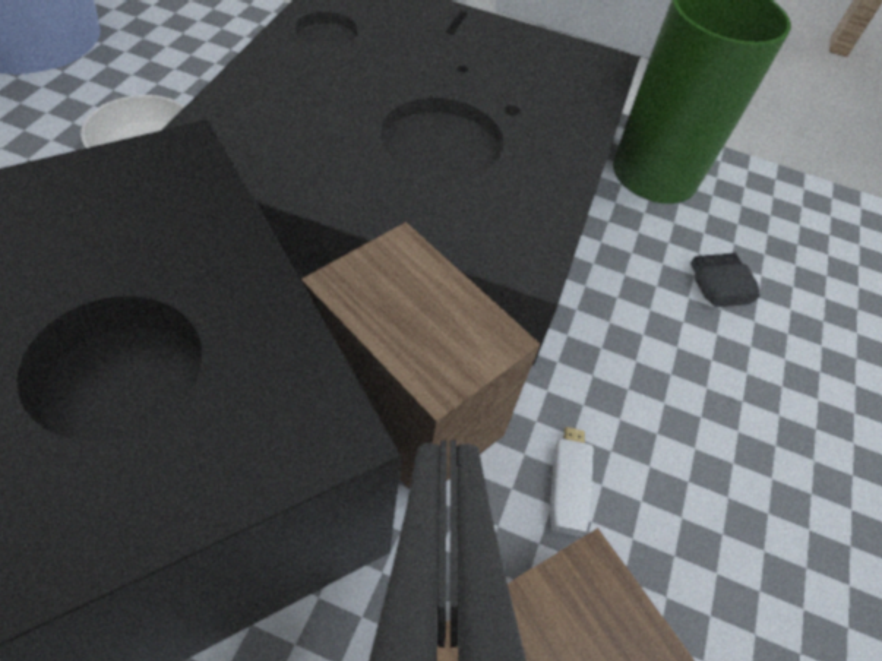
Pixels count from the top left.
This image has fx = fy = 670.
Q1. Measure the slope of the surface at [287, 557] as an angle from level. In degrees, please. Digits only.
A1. 90

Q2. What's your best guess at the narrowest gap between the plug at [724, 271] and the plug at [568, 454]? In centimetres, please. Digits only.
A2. 9.6

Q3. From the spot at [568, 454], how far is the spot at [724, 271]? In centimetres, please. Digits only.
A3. 12.6

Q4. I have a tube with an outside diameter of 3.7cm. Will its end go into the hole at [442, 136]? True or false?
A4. true

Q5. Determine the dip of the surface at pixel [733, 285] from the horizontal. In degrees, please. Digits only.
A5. 5

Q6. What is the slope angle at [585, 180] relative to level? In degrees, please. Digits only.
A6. 0

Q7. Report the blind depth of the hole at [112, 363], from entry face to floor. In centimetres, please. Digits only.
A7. 1.4

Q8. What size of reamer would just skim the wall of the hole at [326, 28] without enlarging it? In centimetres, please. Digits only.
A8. 3.1

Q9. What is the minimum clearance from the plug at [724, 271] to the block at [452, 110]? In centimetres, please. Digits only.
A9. 5.4

